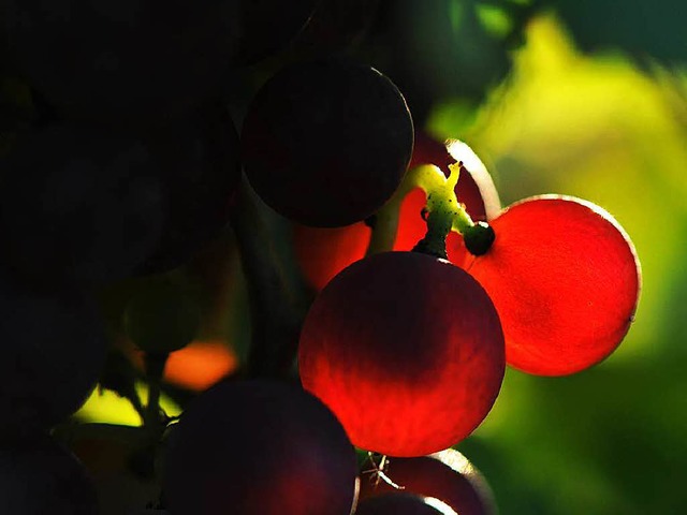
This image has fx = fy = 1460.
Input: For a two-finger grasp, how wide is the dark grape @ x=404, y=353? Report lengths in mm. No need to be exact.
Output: 18 millimeters
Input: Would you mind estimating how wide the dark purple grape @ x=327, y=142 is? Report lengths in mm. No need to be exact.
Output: 15 millimeters
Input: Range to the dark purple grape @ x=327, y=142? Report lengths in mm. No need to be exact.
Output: 127 millimeters
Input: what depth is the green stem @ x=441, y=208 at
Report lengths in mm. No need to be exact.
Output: 139 millimeters
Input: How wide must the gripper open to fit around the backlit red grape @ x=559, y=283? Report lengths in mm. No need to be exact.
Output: 17 millimeters
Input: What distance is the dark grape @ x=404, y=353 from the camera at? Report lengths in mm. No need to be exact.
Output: 125 millimeters
